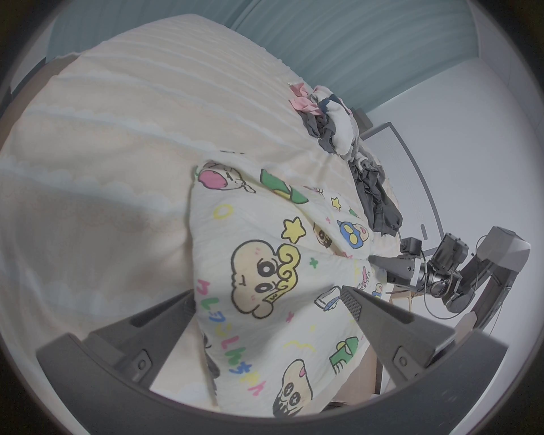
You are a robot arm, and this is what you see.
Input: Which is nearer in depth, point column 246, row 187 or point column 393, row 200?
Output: Point column 246, row 187.
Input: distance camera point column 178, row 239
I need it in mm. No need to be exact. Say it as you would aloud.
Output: Ninety-seven millimetres.
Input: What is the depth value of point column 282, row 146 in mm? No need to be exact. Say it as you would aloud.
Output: Two hundred thirty-six millimetres.
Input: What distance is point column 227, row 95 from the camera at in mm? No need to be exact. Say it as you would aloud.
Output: One hundred ninety-four millimetres.
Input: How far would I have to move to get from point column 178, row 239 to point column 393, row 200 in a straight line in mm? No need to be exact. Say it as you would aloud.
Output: One thousand three hundred eighty-seven millimetres.
